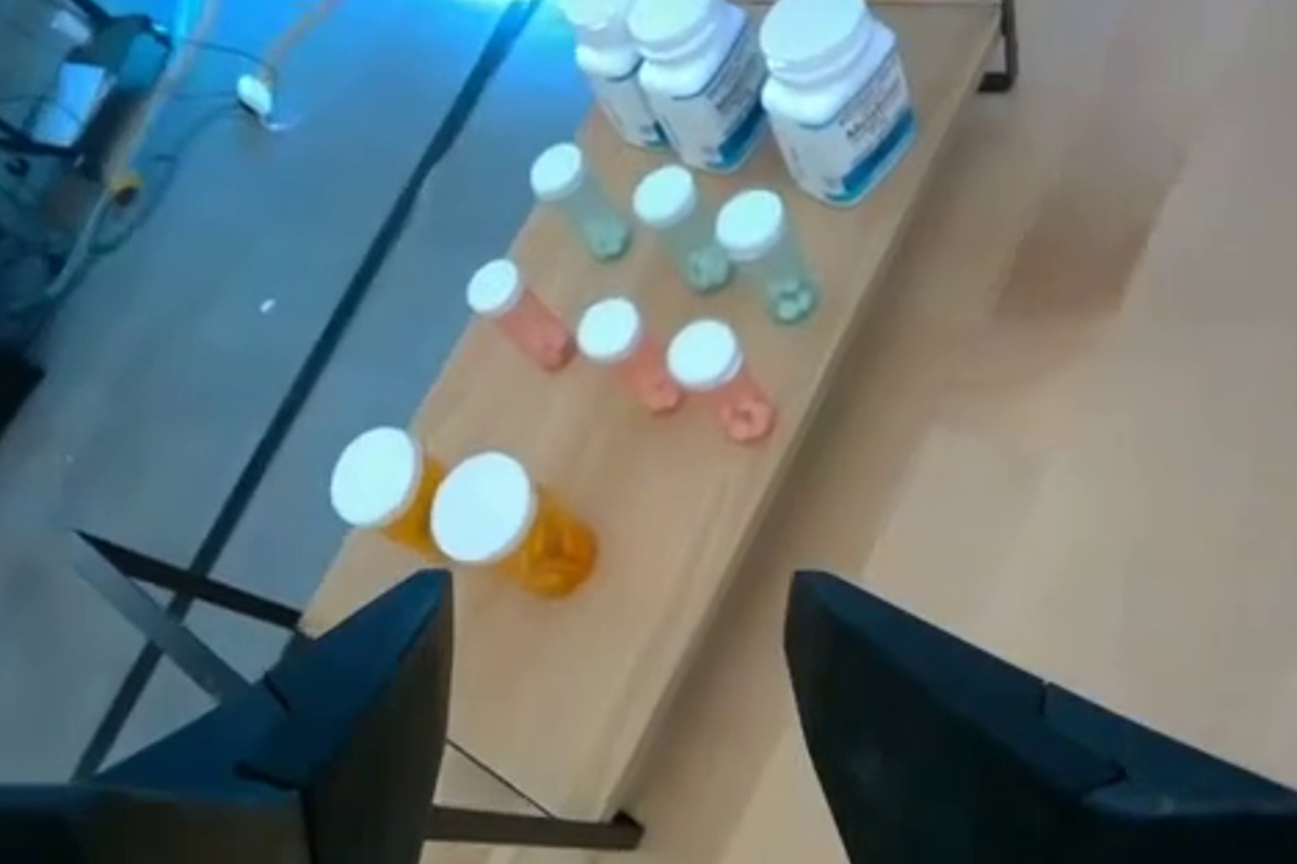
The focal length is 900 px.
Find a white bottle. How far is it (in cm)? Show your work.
Position in the image: (840, 106)
Endpoints: (769, 108), (903, 75)
Apparent span = sqrt((903 - 769)^2 + (108 - 75)^2) = 138 px
Real span ≈ 5.6 cm
Depth = focal length * real span / apparent span = 900 * 5.6 / 138 = 36.5 cm
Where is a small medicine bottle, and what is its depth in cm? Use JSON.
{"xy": [503, 525], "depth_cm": 33.6}
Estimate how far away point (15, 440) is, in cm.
249.0
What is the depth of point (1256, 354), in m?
0.334
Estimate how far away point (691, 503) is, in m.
0.378
